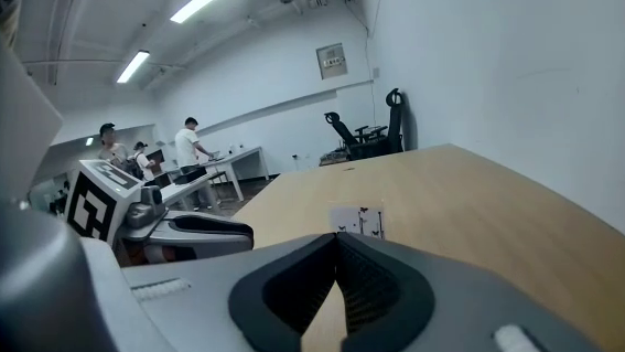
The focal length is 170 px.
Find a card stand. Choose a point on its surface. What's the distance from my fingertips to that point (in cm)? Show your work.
Where the fingertips would meet: pixel (327, 231), depth ≈ 10.7 cm
Card stand: pixel (359, 222), depth ≈ 24.5 cm
Ahead = object depth − fingertip depth = 24.5 − 10.7 = 13.8 cm
Right of the fingertips ≈ 4.1 cm
Down from the fingertips ≈ 5.3 cm
Total distance = √(ahead² + right² + down²) = √(13.8² + 4.1² + 5.3²) = 15.3 cm
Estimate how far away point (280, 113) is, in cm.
304.1
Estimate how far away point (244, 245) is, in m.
0.141
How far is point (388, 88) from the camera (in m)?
2.047
